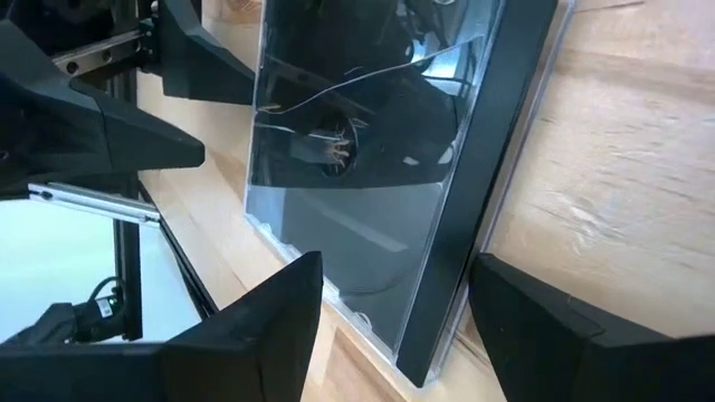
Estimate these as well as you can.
**Question:** What's the camera's distance to point (x=161, y=20) in meters? Just the number.
**Answer:** 0.195

**Question:** What's the camera's distance to point (x=466, y=92) in meters? Just the number.
**Answer:** 0.108

**Question:** What's the camera's distance to point (x=226, y=359) in meters? Just the number.
**Answer:** 0.046

